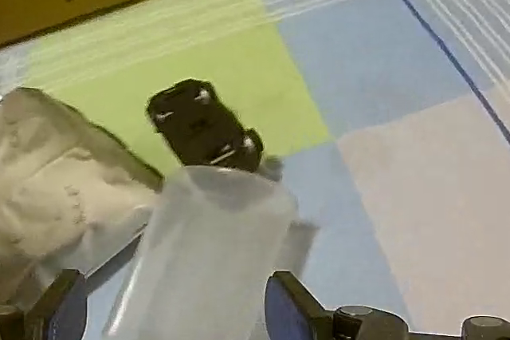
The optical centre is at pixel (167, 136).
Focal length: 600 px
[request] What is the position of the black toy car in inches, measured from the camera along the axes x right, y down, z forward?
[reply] (0.5, -0.3, 10.2)
